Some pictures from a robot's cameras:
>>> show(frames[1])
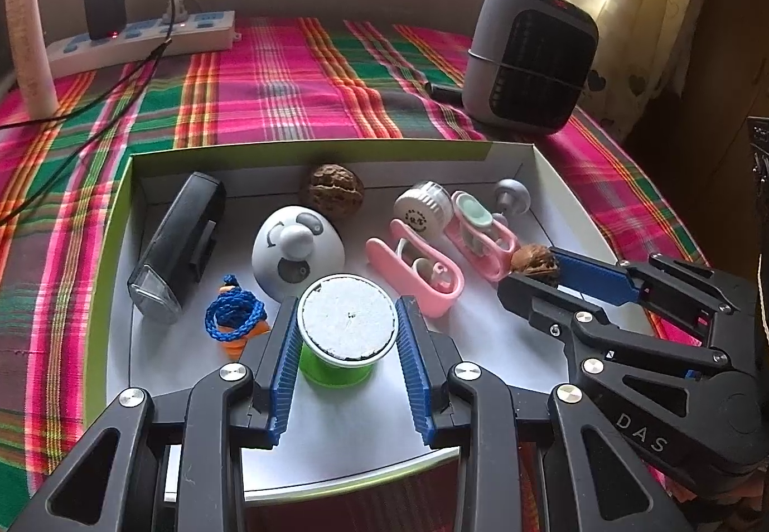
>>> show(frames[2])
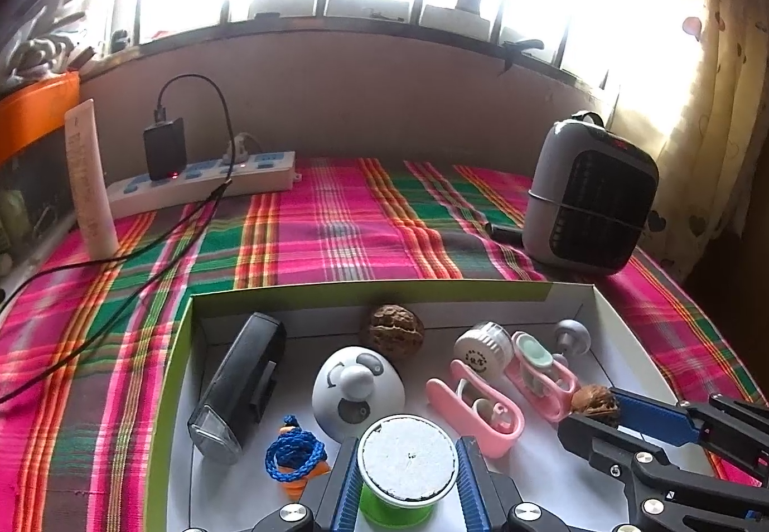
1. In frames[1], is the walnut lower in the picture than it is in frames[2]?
no
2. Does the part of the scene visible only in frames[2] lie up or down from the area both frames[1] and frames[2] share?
up
